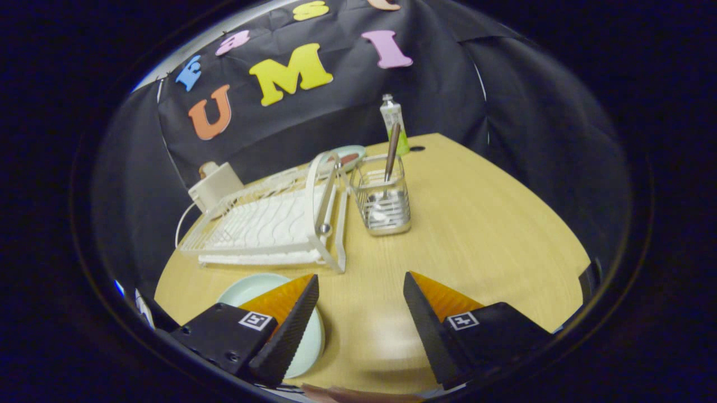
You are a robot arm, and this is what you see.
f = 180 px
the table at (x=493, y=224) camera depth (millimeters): 217
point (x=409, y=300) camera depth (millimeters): 119
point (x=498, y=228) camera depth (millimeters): 206
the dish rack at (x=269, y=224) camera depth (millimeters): 368
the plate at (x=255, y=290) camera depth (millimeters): 208
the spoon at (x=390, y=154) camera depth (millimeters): 251
